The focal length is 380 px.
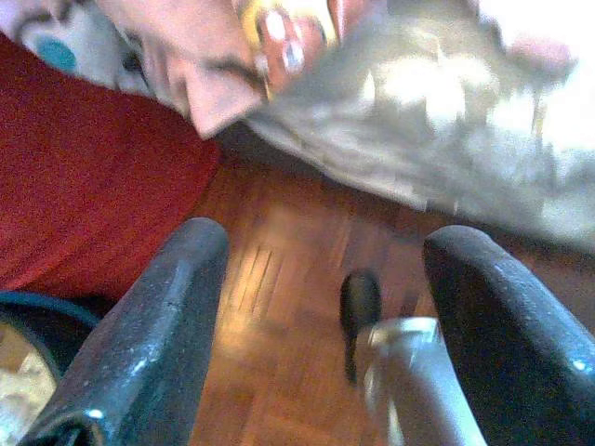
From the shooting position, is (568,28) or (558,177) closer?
(568,28)

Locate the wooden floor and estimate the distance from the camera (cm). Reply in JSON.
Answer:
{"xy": [279, 279], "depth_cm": 67.4}

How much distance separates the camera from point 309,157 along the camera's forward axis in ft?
1.462

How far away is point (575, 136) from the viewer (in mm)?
276

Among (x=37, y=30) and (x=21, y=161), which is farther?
(x=21, y=161)

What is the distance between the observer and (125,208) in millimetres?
503

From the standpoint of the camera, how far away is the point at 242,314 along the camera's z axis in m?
0.678

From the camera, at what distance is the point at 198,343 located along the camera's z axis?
0.073 metres

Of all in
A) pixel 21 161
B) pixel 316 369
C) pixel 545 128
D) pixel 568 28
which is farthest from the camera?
pixel 316 369

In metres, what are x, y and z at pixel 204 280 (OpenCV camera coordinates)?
(-0.019, 0.012, 0.078)

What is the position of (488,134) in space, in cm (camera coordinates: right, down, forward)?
(15.0, -6.9, 29.5)

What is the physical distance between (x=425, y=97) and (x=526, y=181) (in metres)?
0.132

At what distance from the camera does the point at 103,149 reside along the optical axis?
1.426 ft

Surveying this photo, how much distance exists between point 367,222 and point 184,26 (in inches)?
18.81

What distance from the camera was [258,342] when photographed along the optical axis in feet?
2.190

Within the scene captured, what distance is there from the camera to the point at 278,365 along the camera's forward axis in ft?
2.159

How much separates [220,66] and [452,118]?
17.9cm

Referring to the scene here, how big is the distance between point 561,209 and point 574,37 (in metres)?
0.190
